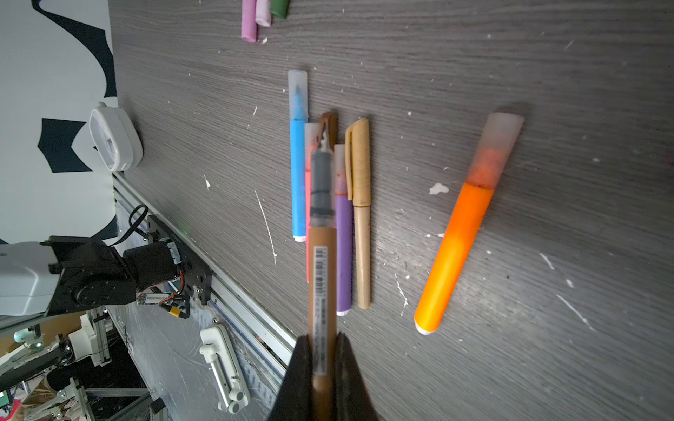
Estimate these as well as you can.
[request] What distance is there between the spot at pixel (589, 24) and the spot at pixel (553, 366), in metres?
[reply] 0.161 m
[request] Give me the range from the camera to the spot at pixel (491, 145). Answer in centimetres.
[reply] 12.1 cm
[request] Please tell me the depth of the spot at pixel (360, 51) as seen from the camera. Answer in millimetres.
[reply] 165 mm
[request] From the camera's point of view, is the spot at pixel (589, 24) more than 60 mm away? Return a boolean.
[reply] true
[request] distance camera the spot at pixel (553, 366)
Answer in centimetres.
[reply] 13.2 cm
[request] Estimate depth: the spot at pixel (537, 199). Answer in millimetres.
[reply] 124 mm
